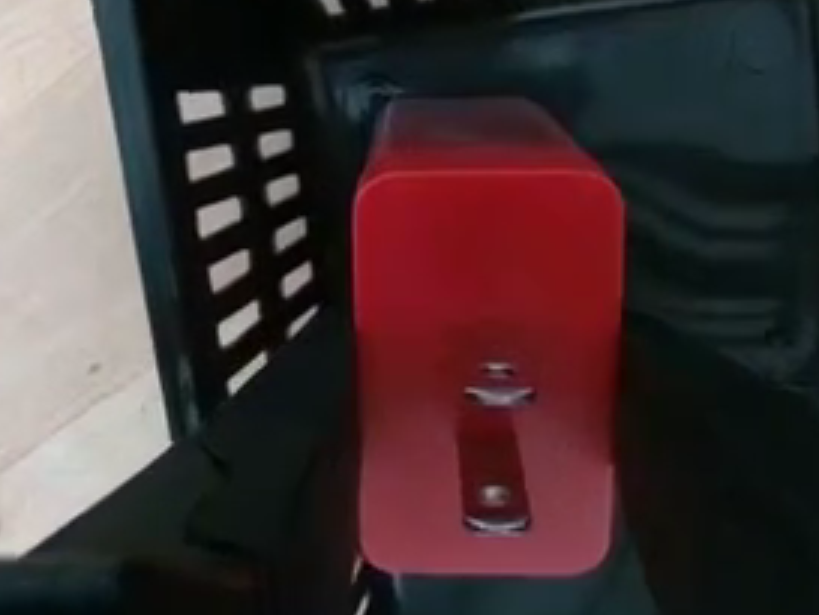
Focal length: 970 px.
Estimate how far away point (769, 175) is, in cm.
15.4
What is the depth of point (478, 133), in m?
0.120
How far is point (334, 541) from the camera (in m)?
0.083
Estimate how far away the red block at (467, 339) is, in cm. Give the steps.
Physical span ≈ 2.7 cm
Opposite edges: (358, 339), (619, 339)
Apparent span = 619 - 358 = 261 px
Depth = focal length · physical span / apparent span = 970 · 2.7 / 261 = 10.0 cm
